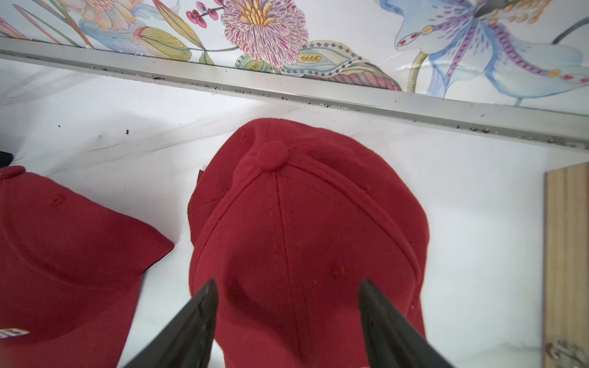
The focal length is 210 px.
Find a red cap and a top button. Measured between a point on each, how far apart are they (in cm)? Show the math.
Red cap: at (307, 219), depth ~ 9.6 cm
Top button: at (273, 154), depth ~ 10.0 cm
Difference in the image plane ~ 3.3 cm
Depth difference = 10.0 - 9.6 = 0.4 cm
Distance = sqrt(difference in the image plane**2 + depth difference**2) = sqrt(3.3**2 + 0.4**2) = 3.3 cm
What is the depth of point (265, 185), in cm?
9.9
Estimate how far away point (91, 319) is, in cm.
17.7
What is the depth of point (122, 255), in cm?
17.1
